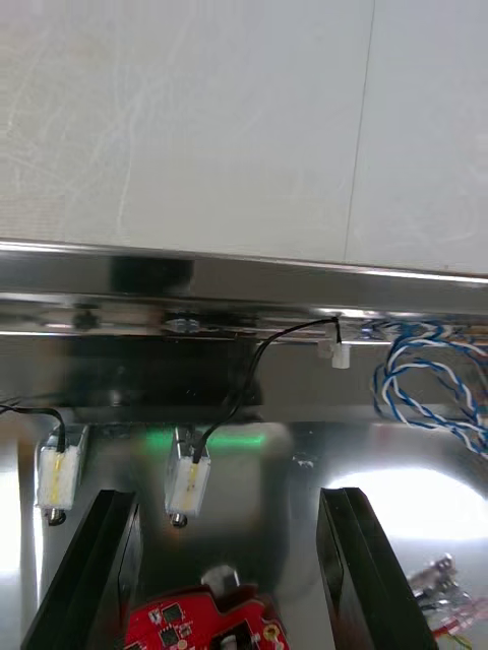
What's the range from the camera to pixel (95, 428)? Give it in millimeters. The camera sees pixel (95, 428) at a depth of 130 mm.
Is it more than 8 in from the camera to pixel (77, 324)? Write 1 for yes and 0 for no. 0
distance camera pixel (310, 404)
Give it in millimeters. In camera coordinates, pixel (310, 404) has a depth of 145 mm.
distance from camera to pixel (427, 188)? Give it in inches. Looking through the camera, pixel (427, 188) is about 5.5 in away.
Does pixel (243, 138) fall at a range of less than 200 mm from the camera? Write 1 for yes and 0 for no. 1
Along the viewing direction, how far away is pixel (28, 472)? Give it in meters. Pixel (28, 472) appears at a camera distance of 0.129 m.
